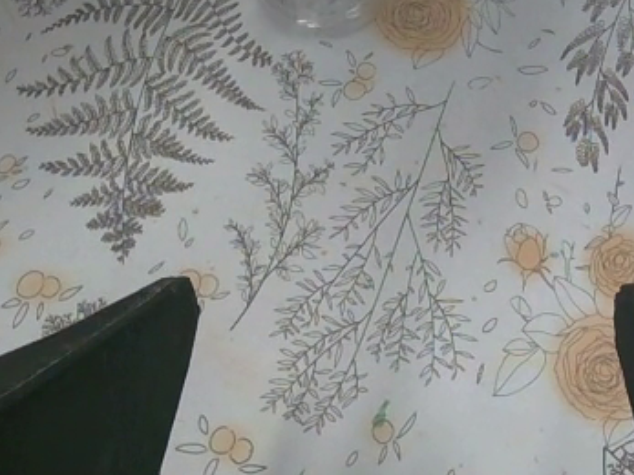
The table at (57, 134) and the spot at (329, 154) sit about 11.2 cm from each other.
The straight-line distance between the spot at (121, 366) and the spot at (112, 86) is 21.8 cm.
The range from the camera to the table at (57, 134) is 30.8 cm.
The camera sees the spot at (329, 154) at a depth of 29.8 cm.
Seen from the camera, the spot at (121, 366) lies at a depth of 11.9 cm.
